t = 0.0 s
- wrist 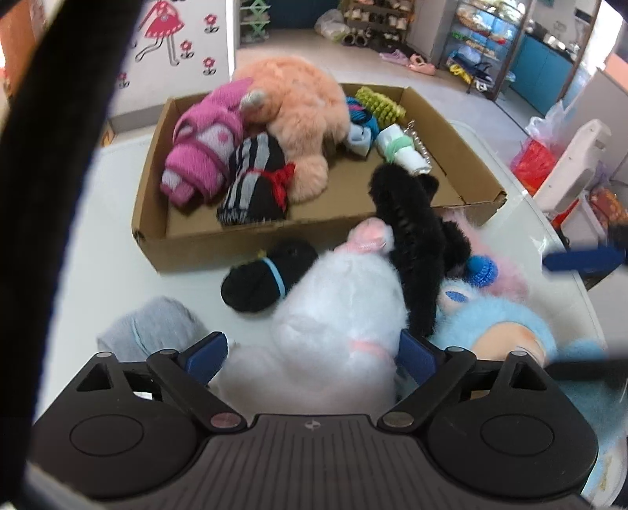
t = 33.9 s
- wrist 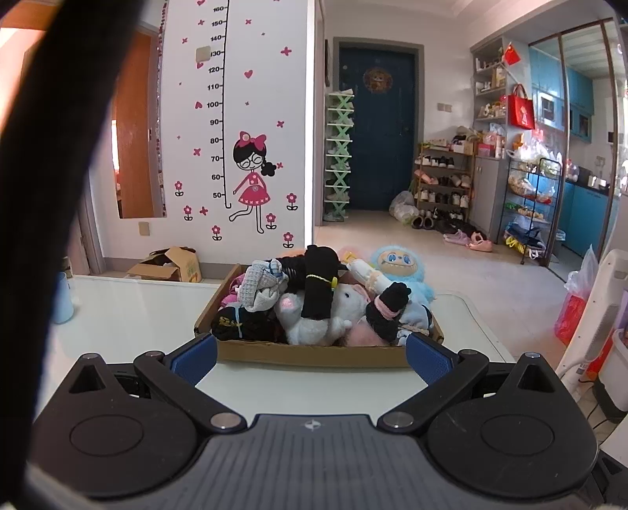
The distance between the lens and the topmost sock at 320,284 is 13.4 in.
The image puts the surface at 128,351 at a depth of 14.3 in.
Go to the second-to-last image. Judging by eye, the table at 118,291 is 8.0 in from the camera.
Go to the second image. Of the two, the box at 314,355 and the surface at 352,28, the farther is the surface at 352,28.
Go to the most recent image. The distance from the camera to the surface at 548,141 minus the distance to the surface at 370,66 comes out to -35.2 in.
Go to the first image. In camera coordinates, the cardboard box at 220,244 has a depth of 8.2 in.
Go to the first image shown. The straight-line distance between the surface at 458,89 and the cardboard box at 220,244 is 89.6 in.
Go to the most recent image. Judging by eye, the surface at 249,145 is 52.1 in from the camera.
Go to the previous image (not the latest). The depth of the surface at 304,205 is 11.2 in.
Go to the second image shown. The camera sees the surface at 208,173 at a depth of 55.1 in.
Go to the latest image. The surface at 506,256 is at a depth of 79.2 in.
